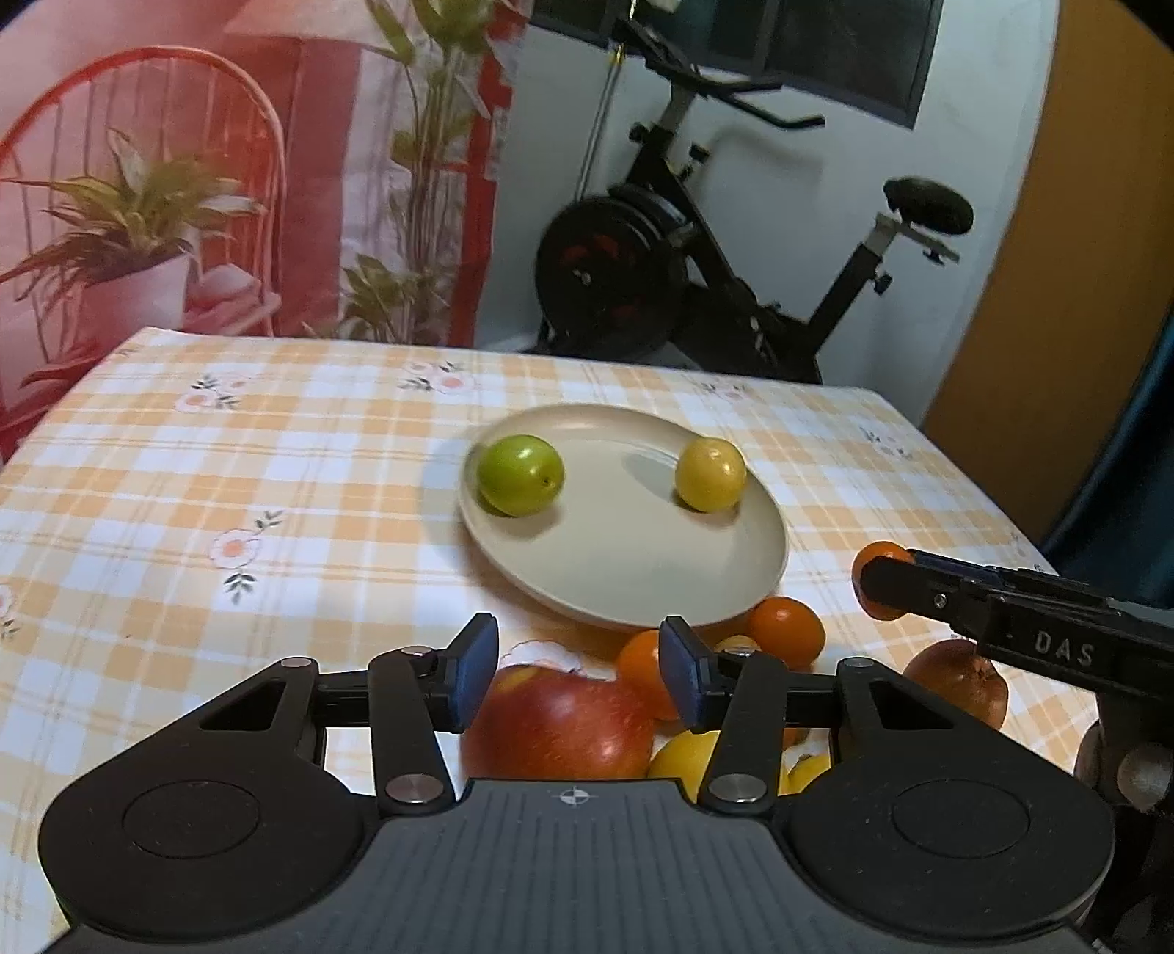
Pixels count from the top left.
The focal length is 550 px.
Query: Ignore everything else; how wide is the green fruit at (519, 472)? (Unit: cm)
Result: Around 4.7 cm.
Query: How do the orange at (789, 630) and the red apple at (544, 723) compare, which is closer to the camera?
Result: The red apple.
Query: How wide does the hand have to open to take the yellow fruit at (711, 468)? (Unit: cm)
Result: Around 4.6 cm.
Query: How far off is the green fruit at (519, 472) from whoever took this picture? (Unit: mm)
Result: Around 291 mm.
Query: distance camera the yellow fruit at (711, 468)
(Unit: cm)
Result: Around 33.1 cm.
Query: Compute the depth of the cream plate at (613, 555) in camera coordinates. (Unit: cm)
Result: Around 30.5 cm.
